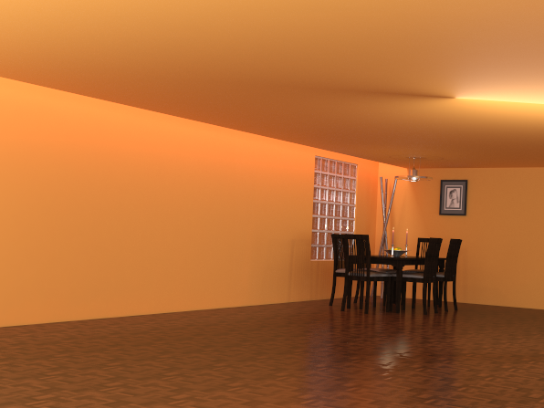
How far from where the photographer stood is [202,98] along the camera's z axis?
5.87 m

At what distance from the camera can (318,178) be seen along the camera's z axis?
9668 mm

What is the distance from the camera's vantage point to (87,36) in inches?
164

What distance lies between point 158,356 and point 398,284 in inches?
158

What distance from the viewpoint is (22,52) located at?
462 centimetres

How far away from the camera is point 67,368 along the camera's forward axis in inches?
169

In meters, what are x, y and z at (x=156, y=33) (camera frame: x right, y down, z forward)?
(-0.56, -0.83, 4.02)

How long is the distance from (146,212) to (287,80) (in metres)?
2.59

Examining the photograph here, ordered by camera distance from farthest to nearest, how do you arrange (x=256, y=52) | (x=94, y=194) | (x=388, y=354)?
1. (x=94, y=194)
2. (x=388, y=354)
3. (x=256, y=52)

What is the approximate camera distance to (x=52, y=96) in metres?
6.31

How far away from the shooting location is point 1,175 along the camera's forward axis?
593cm

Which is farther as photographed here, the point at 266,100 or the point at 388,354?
the point at 266,100

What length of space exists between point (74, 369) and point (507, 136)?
14.7 feet

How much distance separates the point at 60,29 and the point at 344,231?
6.58 m

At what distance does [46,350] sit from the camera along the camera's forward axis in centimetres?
491

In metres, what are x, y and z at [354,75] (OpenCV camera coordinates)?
(0.49, -0.76, 4.79)

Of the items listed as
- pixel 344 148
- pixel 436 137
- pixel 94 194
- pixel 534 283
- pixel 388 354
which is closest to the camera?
pixel 388 354

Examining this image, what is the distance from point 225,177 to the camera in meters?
8.14

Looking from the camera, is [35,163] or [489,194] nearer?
[35,163]

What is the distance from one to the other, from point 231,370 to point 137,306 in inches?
111

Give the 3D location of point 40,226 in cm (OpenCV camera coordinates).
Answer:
(-176, 18, 622)

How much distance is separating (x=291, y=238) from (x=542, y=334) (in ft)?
10.5

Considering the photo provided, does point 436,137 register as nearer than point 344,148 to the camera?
Yes
